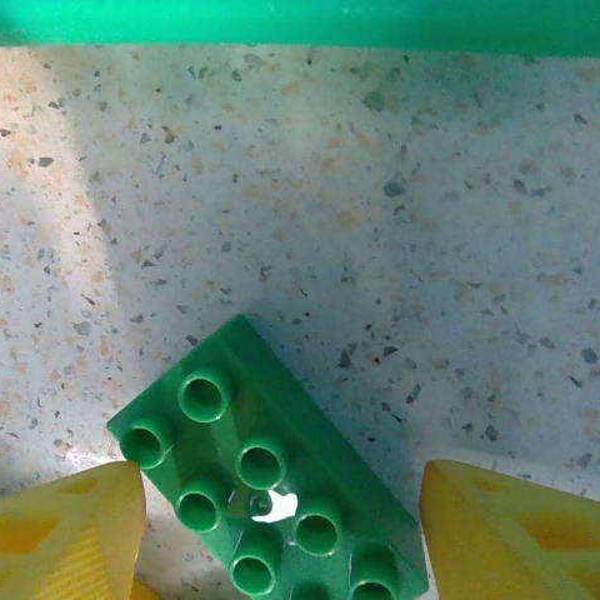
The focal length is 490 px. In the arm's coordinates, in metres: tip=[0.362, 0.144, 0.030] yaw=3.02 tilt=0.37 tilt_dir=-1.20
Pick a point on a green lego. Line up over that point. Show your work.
Green lego: at (256, 471)
Where the gripper would land: (281, 486)
Error right in the image ≈ -0.003 m
Error up in the image ≈ 0.006 m
Image right, in the arm's axes = (cos(yaw), sin(yaw)) = (cos(3.02), sin(3.02)) = (-0.993, 0.121)
Image up, in the arm's axes = (-sin(yaw), cos(yaw)) = (-0.121, -0.993)
Move = error right × image right + error up × image up = -0.003 × (-0.993, 0.121) + 0.006 × (-0.121, -0.993) = (0.002, -0.006) m
Goal = tip + move = (0.362, 0.144) + (0.002, -0.006) = (0.364, 0.138) m
Length of the move = √(0.002² + (-0.006)²) = 0.006 m
Lined up to begin with (within 0.02 m)? 0.006 < 0.02, so yes
